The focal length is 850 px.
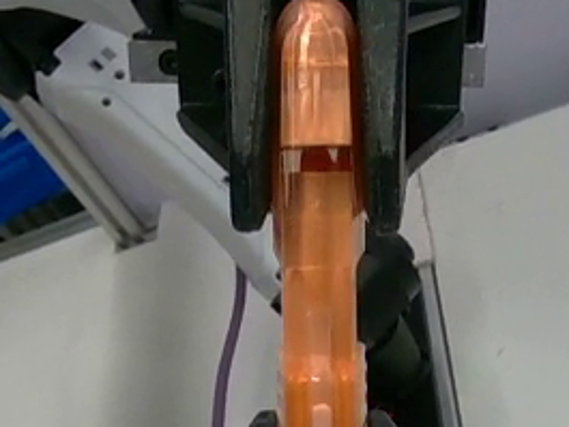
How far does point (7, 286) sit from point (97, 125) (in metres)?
0.47

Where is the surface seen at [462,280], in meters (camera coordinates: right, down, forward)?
(0.139, 0.052, 0.651)

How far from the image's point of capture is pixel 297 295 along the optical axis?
4.64 inches

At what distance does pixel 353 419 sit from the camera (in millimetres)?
113

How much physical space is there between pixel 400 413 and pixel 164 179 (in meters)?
0.23

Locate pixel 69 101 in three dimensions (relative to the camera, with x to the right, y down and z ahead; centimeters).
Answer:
(-12.3, -6.3, 50.5)

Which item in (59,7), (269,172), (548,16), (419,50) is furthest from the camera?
(548,16)

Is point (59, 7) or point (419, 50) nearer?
point (419, 50)

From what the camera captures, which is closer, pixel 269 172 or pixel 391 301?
pixel 269 172

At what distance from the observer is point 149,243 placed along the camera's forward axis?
85.2cm

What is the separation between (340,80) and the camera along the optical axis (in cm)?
11.6

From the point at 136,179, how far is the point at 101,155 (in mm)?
44

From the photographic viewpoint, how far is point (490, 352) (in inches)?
23.33

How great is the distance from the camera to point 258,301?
2.370 ft

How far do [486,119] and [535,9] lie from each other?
116mm

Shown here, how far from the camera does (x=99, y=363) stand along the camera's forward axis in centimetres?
76.2

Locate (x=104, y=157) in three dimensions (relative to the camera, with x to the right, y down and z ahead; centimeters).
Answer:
(-17.1, -5.1, 82.8)

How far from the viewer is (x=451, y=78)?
17.8cm

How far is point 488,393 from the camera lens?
1.864ft

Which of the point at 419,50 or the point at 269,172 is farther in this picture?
the point at 419,50

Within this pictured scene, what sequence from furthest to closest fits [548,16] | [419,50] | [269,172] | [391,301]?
[548,16]
[391,301]
[419,50]
[269,172]

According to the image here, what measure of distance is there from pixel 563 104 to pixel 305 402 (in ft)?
2.43

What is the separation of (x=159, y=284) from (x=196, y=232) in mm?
66
